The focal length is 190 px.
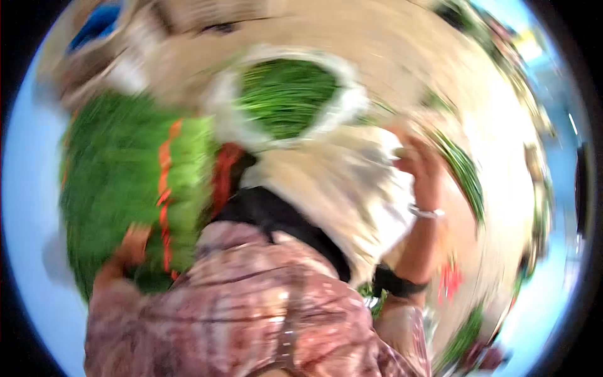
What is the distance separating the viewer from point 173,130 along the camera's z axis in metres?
0.489

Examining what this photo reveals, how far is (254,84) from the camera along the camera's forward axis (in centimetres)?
70.4

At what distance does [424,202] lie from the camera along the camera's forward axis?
0.867 ft

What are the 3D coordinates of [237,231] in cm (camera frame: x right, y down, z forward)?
(-10.1, 7.0, 31.7)

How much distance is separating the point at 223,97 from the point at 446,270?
43.72 inches

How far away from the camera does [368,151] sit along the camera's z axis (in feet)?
1.167

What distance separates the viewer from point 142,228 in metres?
0.417

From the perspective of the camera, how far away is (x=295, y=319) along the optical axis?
0.164 m

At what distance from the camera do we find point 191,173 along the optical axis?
484mm

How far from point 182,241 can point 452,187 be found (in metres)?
0.863

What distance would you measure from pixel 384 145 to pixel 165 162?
0.573m

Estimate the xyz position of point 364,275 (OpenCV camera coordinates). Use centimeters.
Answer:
(16.1, 20.0, 40.0)

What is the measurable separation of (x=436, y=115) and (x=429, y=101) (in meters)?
0.693

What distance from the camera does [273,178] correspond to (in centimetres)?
38.8

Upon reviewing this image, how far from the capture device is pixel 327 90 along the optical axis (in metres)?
0.719

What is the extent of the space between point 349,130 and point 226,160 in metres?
0.477

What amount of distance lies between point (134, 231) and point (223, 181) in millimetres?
380

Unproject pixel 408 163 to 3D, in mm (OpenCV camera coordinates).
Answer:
(191, -45, 285)
